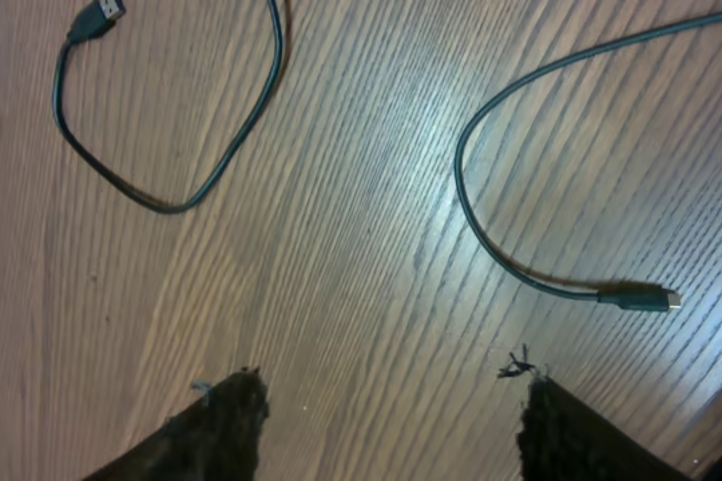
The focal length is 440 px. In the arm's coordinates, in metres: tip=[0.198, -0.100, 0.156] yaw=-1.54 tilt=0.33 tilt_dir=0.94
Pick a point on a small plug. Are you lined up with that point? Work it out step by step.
Small plug: pixel (98, 19)
Spot straight below the gripper: (475, 237)
Offset right in the picture ~ -0.255 m
Offset up in the picture ~ 0.134 m
Picture right, in the arm's axes = (cos(yaw), sin(yaw)) = (cos(-1.54), sin(-1.54)) = (0.031, -1.000)
Picture up, in the arm's axes = (-sin(yaw), cos(yaw)) = (1.000, 0.031)
Move = offset right * picture right + offset up * picture up = -0.255 * (0.031, -1.000) + 0.134 * (1.000, 0.031) = (0.126, 0.259) m
New position = tip + move = (0.198, -0.100) + (0.126, 0.259) = (0.324, 0.159) m
Distance to move = sqrt(0.126**2 + 0.259**2) = 0.288 m
Lined up (within 0.02 m)? 0.288 >= 0.02, so no
